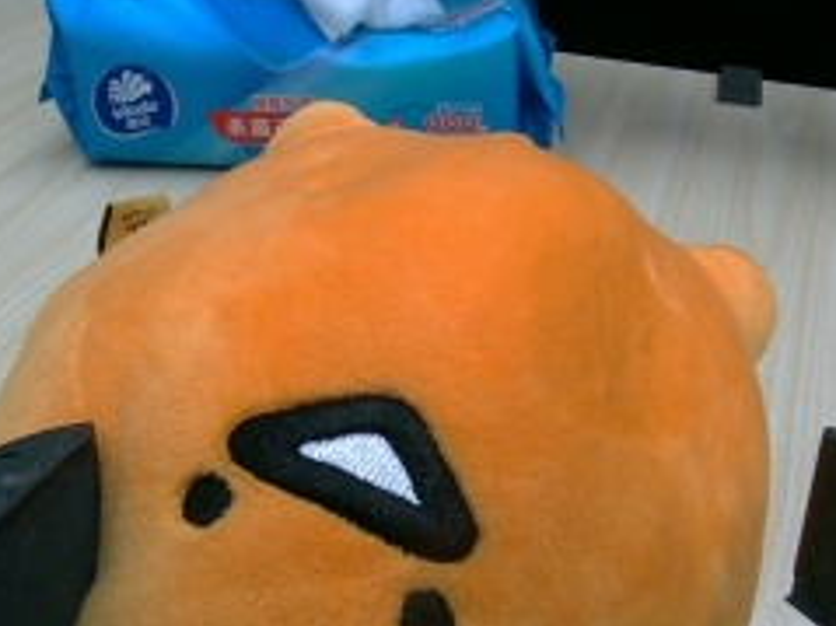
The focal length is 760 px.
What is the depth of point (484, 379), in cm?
7.9
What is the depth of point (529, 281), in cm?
8.1
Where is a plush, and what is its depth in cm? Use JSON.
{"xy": [431, 337], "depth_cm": 7.9}
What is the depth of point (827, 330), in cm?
24.8
